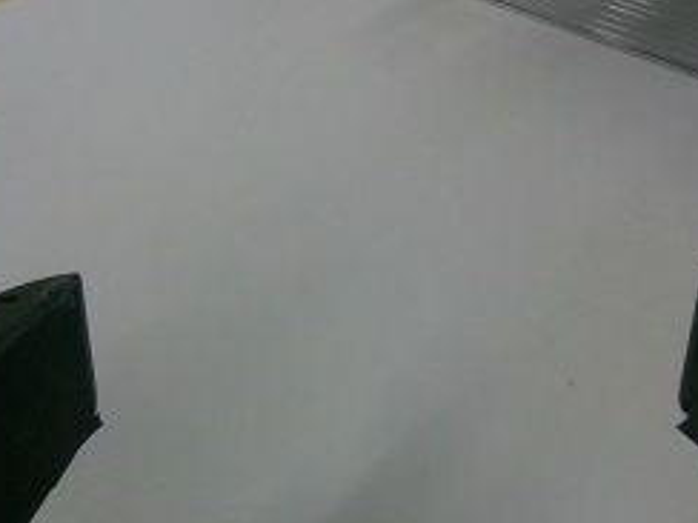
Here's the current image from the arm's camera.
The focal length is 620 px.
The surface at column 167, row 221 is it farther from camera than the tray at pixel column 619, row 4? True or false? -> false
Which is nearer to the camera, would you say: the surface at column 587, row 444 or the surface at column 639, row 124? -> the surface at column 587, row 444
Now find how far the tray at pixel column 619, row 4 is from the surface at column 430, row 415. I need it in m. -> 0.293 m
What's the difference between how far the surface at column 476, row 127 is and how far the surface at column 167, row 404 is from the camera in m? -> 0.101 m
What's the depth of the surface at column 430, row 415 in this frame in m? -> 0.180 m
